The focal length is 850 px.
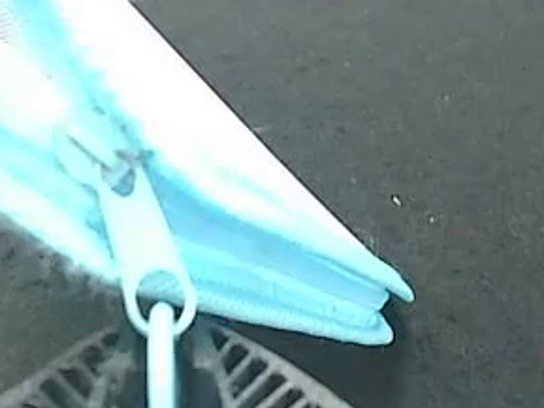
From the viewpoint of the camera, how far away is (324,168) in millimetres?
326

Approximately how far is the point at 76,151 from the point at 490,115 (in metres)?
0.23

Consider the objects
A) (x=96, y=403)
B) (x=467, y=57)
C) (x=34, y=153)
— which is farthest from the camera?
(x=467, y=57)

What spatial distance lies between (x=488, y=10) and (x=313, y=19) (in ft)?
0.30

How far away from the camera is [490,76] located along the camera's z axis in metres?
0.38

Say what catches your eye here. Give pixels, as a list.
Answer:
- slider (125, 205)

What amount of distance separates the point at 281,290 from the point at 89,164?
0.200 ft

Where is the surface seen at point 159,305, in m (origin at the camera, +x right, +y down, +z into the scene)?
(-0.019, 0.017, 0.142)

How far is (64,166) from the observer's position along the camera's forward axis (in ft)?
0.57

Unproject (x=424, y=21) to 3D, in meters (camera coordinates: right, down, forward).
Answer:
(0.072, -0.086, 0.403)

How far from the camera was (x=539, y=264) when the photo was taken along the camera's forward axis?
31.0 centimetres

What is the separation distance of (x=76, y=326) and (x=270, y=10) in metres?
0.19

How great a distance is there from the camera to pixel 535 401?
0.27 meters

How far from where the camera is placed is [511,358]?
0.922ft

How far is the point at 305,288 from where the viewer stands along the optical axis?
0.21 metres

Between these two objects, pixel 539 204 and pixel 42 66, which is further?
pixel 539 204

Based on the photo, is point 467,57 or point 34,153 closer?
point 34,153

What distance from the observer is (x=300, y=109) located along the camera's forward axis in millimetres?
347
